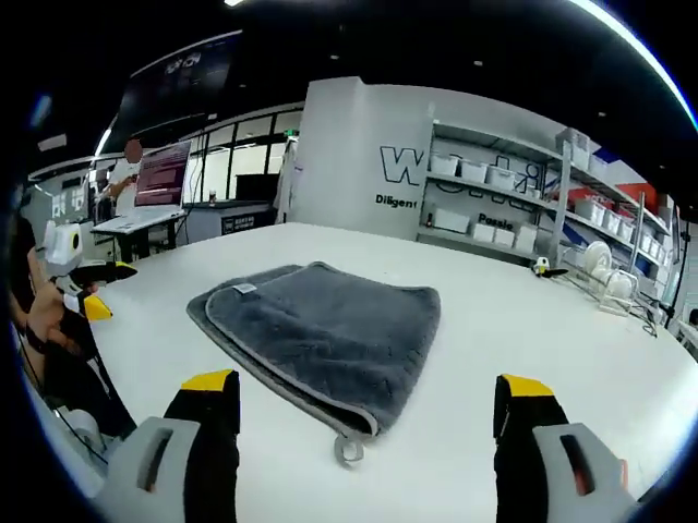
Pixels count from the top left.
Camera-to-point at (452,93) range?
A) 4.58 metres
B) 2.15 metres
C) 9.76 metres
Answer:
B) 2.15 metres
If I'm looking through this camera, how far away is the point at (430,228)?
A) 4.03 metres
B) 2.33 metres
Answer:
B) 2.33 metres
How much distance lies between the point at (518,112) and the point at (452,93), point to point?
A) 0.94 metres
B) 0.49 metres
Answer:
A) 0.94 metres
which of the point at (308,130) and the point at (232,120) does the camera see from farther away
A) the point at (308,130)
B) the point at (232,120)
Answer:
B) the point at (232,120)
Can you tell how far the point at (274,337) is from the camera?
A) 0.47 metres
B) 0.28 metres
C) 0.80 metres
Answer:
B) 0.28 metres
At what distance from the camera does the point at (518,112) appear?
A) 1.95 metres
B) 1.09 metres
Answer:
A) 1.95 metres
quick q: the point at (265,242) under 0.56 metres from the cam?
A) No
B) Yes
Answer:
A) No
